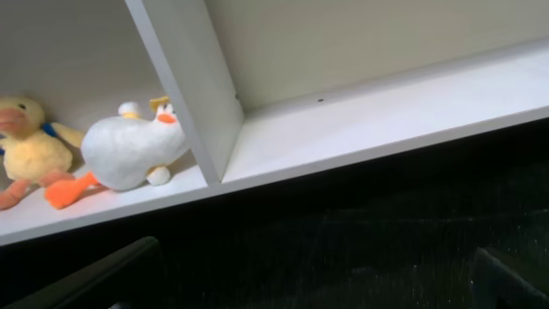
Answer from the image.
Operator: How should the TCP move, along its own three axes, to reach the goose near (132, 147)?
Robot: left by 18.8 cm, down by 8.1 cm and forward by 20.5 cm
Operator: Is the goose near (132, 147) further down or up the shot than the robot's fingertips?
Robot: up
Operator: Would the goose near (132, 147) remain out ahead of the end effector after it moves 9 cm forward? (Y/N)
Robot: Y
